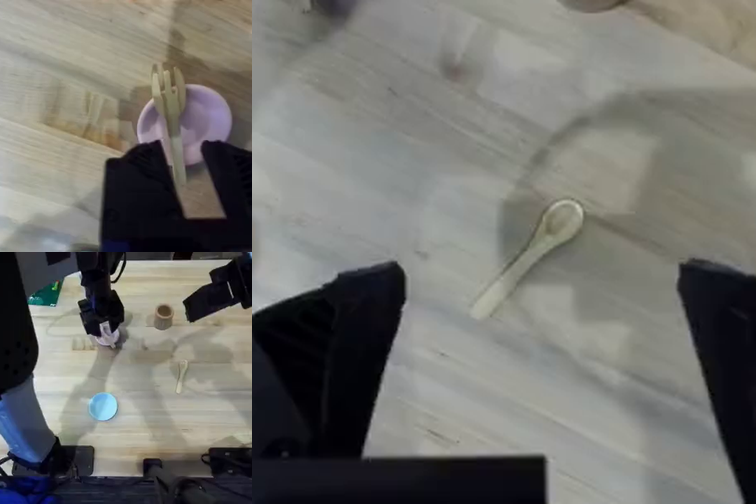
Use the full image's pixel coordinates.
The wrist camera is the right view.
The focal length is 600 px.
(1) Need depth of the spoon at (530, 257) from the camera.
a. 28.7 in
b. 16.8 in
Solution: b
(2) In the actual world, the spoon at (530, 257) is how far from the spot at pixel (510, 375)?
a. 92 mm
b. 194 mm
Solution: a
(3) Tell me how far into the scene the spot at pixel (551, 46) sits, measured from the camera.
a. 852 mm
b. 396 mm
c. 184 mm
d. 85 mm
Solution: b
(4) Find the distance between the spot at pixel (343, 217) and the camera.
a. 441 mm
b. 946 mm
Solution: a
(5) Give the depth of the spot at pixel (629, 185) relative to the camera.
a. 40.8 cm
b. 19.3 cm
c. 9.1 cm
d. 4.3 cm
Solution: a
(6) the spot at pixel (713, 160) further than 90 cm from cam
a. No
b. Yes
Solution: a
